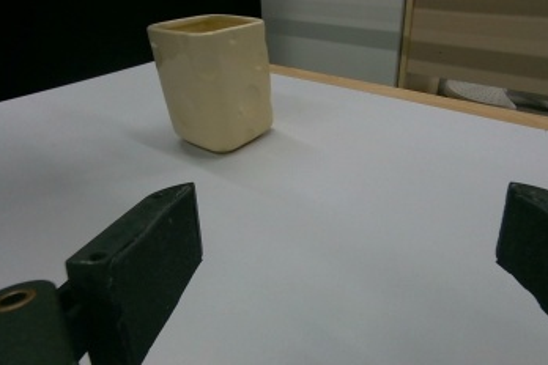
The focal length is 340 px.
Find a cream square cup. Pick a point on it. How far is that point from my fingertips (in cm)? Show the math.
Where the fingertips would meet: pixel (346, 195), depth ≈ 11.2 cm
Cream square cup: pixel (210, 46), depth ≈ 26.5 cm
Ahead = object depth - fingertip depth = 26.5 - 11.2 = 15.3 cm
Right of the fingertips ≈ -9.3 cm
Down from the fingertips ≈ -10.7 cm
Distance = √(ahead² + right² + down²) = √(15.3² + (-9.3)² + (-10.7)²) = 20.9 cm
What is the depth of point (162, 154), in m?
0.33
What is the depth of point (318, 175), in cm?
29.0
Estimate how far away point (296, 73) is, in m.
0.59
